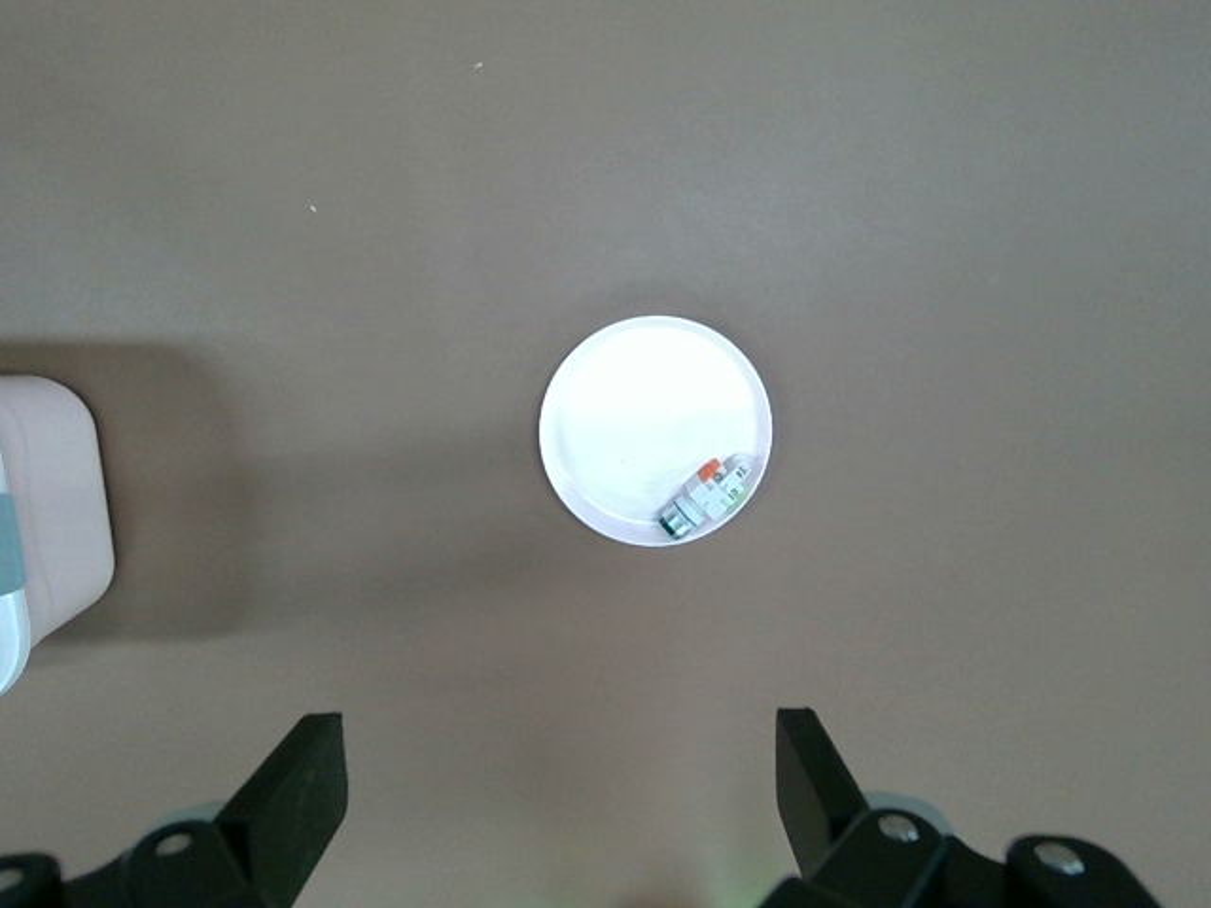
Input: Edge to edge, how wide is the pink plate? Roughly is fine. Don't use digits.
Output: Nineteen centimetres
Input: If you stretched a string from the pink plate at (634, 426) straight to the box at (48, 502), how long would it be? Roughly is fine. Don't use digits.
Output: Forty-three centimetres
